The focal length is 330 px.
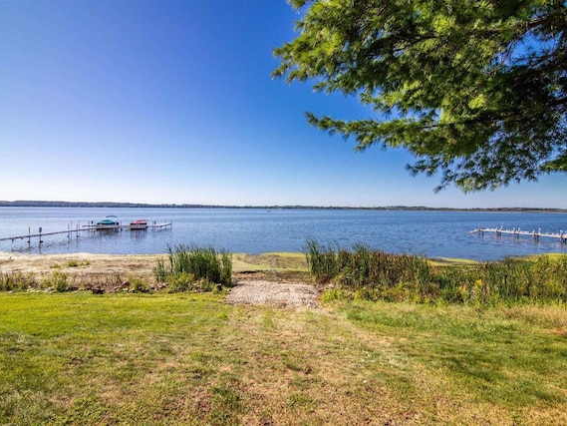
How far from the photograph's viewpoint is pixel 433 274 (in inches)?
482

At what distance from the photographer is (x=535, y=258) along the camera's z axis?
81.1ft

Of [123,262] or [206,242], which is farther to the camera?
[206,242]

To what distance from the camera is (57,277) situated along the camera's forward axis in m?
10.9

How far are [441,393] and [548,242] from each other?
166 feet

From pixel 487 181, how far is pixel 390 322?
3.54 metres

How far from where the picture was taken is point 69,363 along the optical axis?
13.2ft

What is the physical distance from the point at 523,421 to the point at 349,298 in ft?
23.6

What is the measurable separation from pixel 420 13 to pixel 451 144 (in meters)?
1.52

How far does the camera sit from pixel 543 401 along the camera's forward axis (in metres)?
3.48

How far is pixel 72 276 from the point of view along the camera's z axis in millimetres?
13754

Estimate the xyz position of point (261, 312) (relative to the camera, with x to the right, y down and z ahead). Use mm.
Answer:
(-548, 2472, 8127)

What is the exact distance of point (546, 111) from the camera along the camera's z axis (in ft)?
14.2

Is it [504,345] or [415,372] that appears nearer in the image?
[415,372]

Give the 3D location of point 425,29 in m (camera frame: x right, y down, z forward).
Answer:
(1.58, -2.04, 3.68)

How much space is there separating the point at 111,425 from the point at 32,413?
2.46 feet

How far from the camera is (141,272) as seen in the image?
1604cm

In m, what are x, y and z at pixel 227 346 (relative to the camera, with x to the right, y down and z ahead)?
(-0.88, 2.10, 5.15)

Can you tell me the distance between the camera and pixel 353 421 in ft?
10.3

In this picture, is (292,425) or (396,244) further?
(396,244)

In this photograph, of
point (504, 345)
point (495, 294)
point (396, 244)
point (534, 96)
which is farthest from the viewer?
point (396, 244)

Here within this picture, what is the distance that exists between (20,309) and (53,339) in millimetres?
2809

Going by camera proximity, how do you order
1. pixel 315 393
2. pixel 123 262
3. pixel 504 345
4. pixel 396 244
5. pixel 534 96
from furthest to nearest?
pixel 396 244
pixel 123 262
pixel 504 345
pixel 534 96
pixel 315 393
